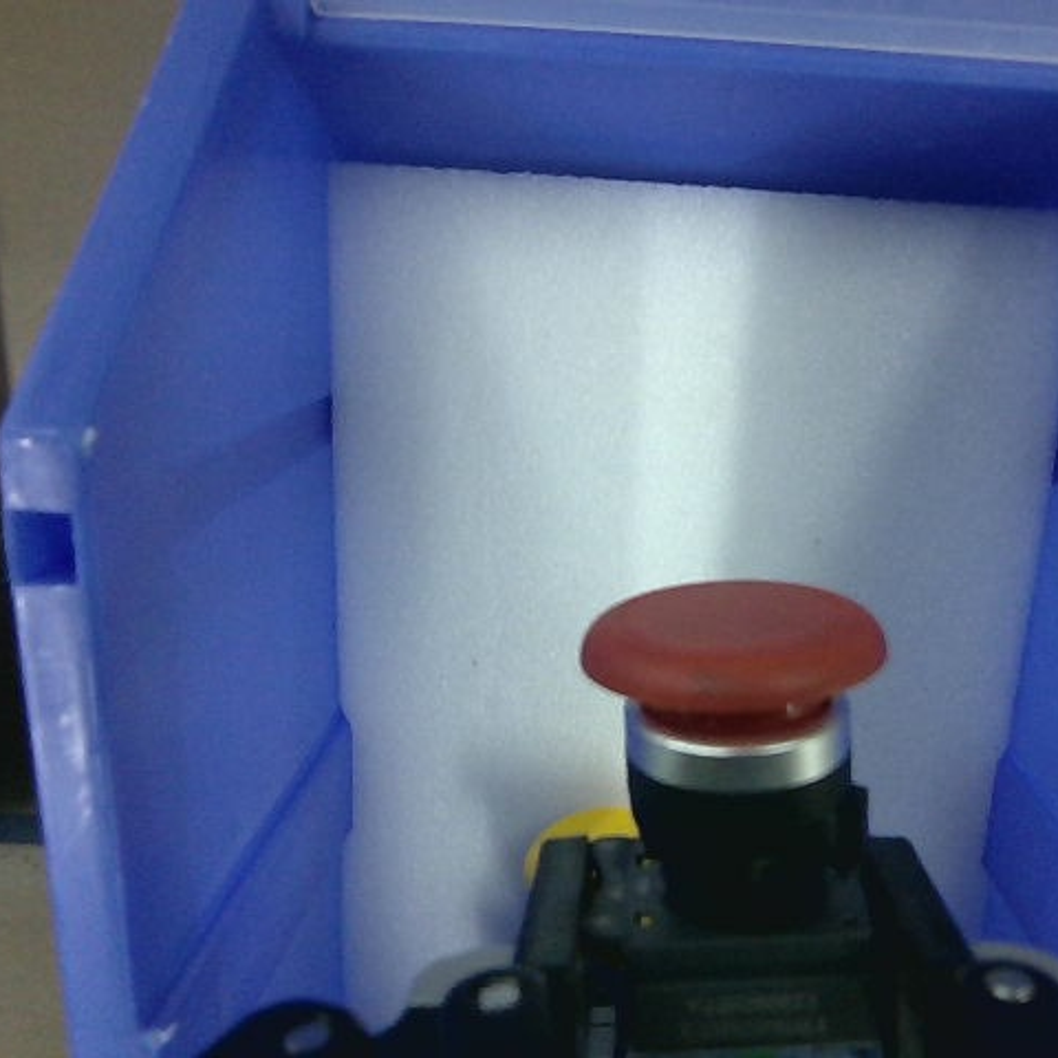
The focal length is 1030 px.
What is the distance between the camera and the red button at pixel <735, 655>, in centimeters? Approximately 13.4 centimeters
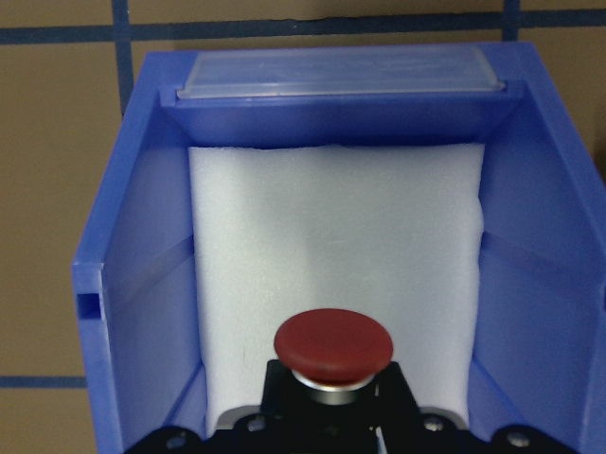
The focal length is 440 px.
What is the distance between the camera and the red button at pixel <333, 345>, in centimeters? Approximately 13.8 centimeters
